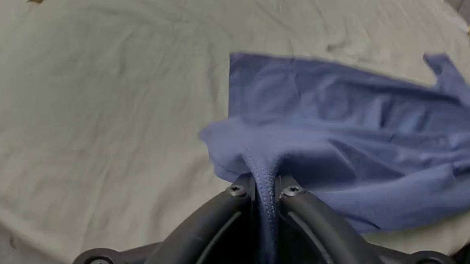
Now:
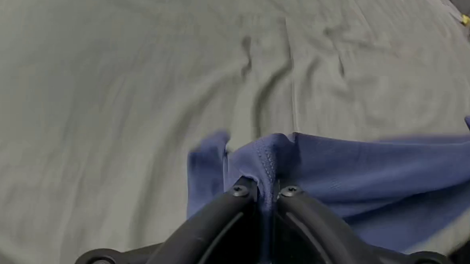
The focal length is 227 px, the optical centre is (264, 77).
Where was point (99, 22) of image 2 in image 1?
[123, 38]
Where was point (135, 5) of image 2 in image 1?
[155, 23]
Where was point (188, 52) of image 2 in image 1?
[203, 66]
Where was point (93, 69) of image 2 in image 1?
[118, 79]
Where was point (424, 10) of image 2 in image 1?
[429, 23]
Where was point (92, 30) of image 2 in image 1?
[116, 45]
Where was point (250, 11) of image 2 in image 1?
[260, 30]
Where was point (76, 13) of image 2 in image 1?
[100, 29]
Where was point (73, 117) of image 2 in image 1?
[99, 120]
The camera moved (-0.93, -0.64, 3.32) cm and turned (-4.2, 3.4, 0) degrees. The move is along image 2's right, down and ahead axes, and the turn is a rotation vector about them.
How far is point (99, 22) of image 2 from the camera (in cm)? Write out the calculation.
Same point in image 1: (123, 38)
Lens distortion: too large to triangulate
Depth by eye ≈ 27.0 cm
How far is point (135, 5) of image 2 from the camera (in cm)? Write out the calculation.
Same point in image 1: (155, 23)
Lens distortion: too large to triangulate
Depth by eye ≈ 30.8 cm
